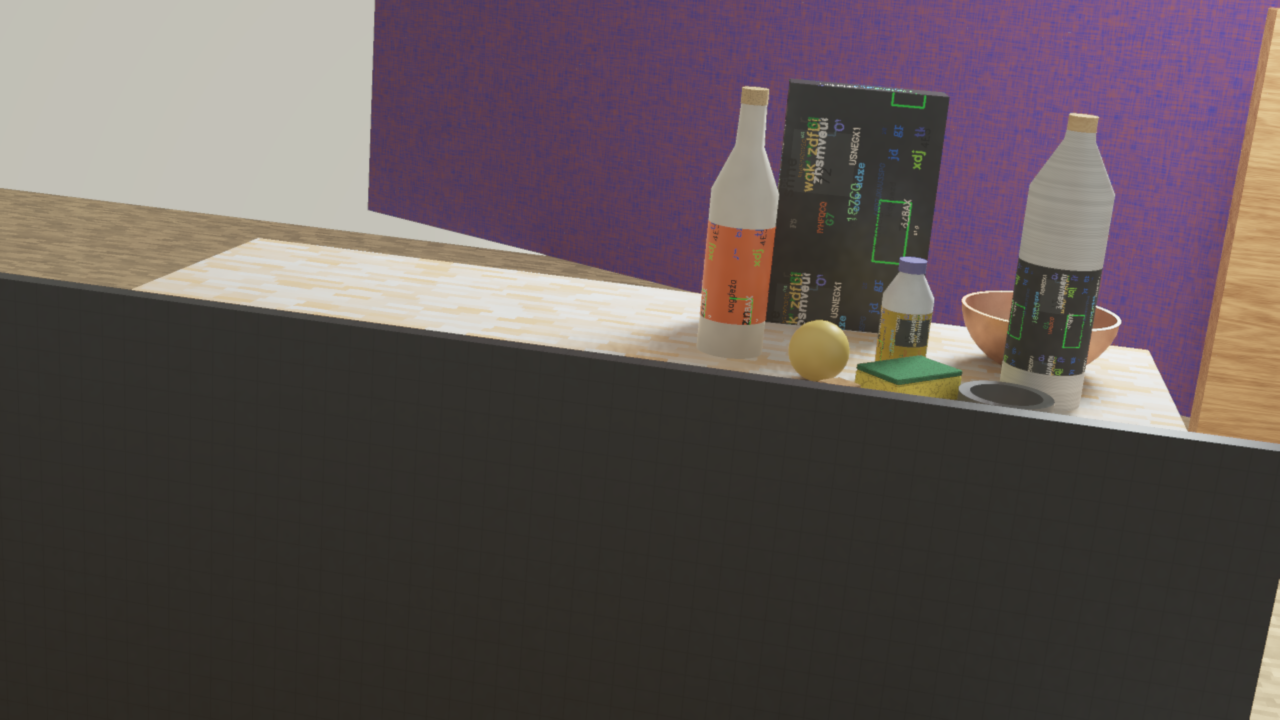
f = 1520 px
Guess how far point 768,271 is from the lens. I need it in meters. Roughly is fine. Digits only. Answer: 1.7
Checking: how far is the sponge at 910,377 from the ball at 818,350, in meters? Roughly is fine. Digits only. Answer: 0.1
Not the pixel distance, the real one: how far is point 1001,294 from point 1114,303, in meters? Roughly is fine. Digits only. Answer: 3.4
